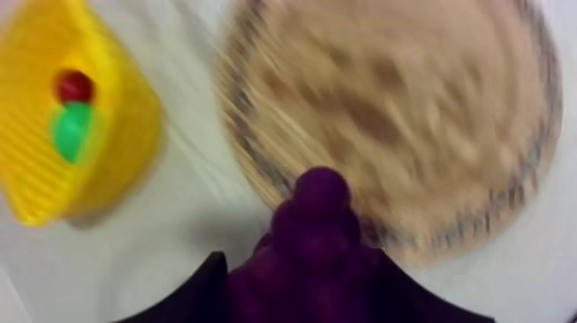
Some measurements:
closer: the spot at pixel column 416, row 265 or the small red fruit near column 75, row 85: The spot at pixel column 416, row 265.
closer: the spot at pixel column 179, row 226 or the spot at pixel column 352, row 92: The spot at pixel column 352, row 92.
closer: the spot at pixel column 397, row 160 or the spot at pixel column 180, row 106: The spot at pixel column 397, row 160.
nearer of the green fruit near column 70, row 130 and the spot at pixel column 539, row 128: The spot at pixel column 539, row 128.
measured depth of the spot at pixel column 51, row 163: 13 inches.
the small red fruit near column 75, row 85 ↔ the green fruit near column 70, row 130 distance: 2 inches.
